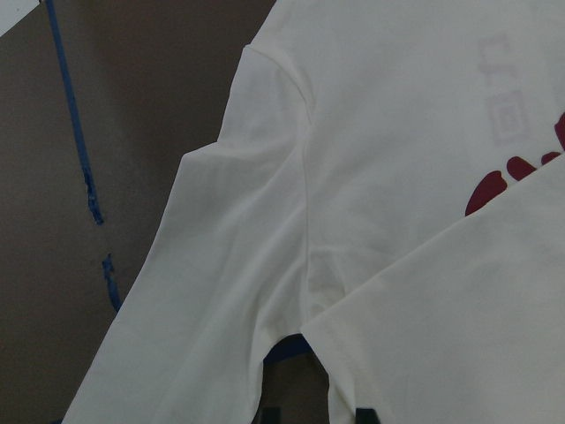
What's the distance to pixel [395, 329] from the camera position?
23.5 centimeters

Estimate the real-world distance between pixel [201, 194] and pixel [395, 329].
16.8 centimeters

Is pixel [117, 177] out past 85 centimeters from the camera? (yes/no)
no

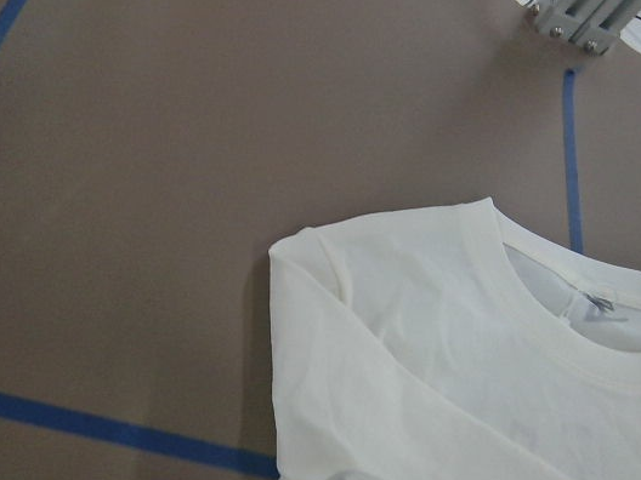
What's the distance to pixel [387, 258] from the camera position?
34.7 centimeters

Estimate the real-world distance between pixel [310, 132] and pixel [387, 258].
9.9 centimeters

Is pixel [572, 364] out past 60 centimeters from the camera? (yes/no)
no

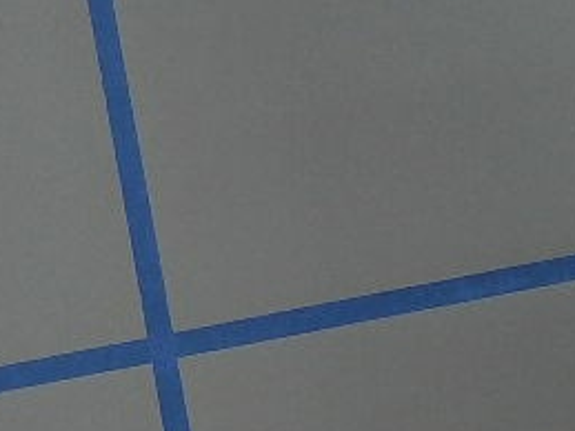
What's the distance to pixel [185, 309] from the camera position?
40.2 centimeters

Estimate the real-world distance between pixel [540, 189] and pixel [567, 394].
8.0 centimeters

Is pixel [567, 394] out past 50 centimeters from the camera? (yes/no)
no

